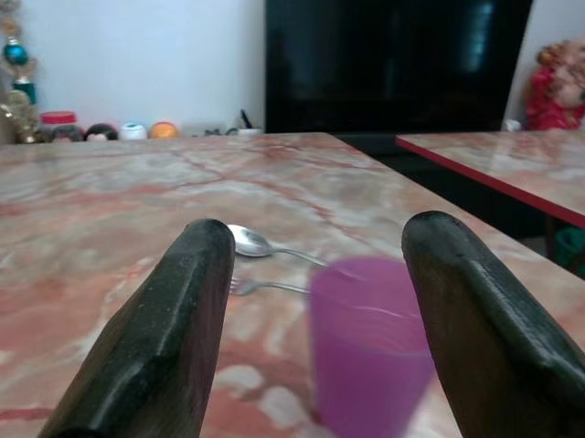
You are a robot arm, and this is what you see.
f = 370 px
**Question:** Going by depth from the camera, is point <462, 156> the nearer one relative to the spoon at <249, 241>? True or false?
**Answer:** false

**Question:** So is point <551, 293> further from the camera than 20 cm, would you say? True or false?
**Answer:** true

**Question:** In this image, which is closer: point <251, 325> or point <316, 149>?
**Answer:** point <251, 325>

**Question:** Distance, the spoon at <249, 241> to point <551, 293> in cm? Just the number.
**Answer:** 30.3

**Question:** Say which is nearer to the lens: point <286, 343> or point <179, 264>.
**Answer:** point <179, 264>

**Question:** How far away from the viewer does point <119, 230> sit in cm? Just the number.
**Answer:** 45.4

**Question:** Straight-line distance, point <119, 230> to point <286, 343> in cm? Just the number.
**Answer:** 28.8

